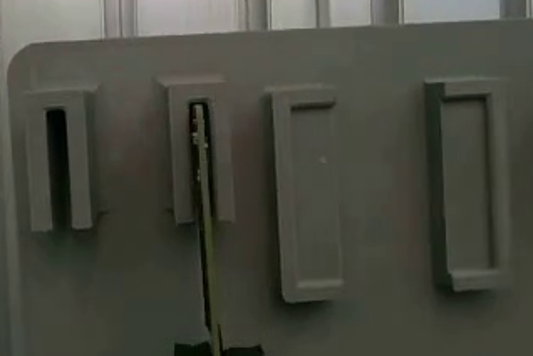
A grasp on the grey slot block seen at [302, 109] requires a jaw opening of about 18 millimeters.
Taking its longest dimension, the grey slot block seen at [302, 109] measures about 58 millimeters.
From the lens, the grey slot block seen at [302, 109] is about 182 millimeters away.
